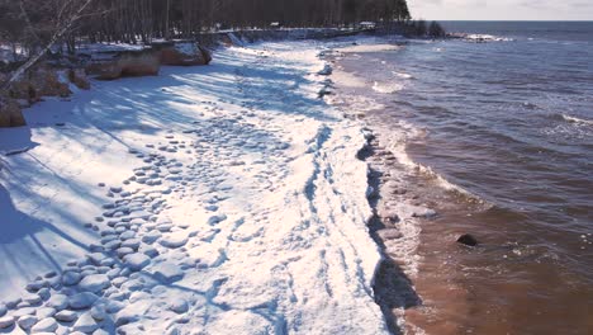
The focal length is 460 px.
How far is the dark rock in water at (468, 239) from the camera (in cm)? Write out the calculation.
Opposite edges: (457, 238), (478, 244)
Actual size ≈ 36.0 cm
Size in pixels = sqrt((478 - 457)^2 + (244 - 238)^2) = 22 px
Distance = focal length * actual size / size in pixels = 460 * 36.0 / 22 = 752.7 cm
